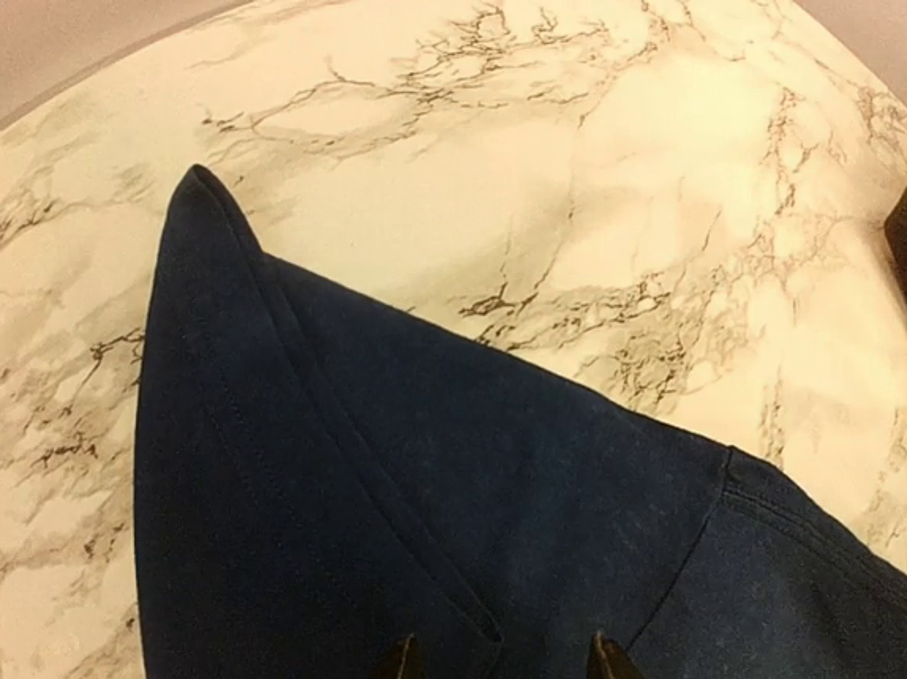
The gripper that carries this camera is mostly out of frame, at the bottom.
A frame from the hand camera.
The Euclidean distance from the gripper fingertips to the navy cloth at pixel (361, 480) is 5.6 centimetres.
